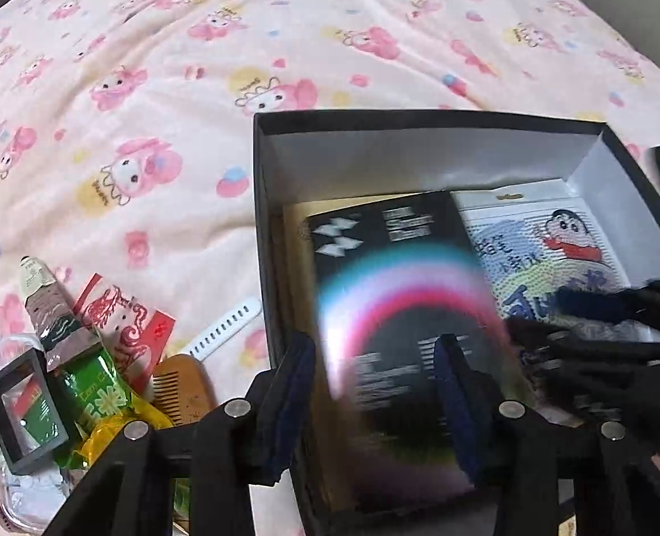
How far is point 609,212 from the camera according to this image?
23.9 centimetres

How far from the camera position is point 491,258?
224mm

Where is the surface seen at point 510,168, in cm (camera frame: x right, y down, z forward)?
(15.0, -8.3, 25.6)

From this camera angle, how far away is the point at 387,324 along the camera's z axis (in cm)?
19.5

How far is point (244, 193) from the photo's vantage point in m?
0.27

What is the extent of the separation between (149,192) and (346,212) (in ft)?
0.56

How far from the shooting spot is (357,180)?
24.1cm

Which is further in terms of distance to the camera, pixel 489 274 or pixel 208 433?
pixel 489 274

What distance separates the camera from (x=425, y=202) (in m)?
0.23

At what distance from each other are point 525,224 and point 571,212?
0.06 meters

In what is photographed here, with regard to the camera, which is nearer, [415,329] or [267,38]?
[415,329]

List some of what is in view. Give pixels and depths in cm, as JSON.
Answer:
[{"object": "wooden comb", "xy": [186, 389], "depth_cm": 20.1}, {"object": "white strap", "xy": [225, 330], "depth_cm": 22.5}, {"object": "red paper packet", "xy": [126, 321], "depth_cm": 22.7}, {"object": "bed", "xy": [203, 53], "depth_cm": 34.4}, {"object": "big black box", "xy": [431, 125], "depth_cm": 20.6}]

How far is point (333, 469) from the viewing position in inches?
6.47

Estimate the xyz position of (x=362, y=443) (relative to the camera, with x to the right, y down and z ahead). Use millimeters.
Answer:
(15, 92, 167)

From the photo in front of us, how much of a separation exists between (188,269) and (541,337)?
0.758 ft

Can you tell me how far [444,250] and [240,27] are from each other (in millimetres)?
399

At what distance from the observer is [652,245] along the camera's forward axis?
0.635ft
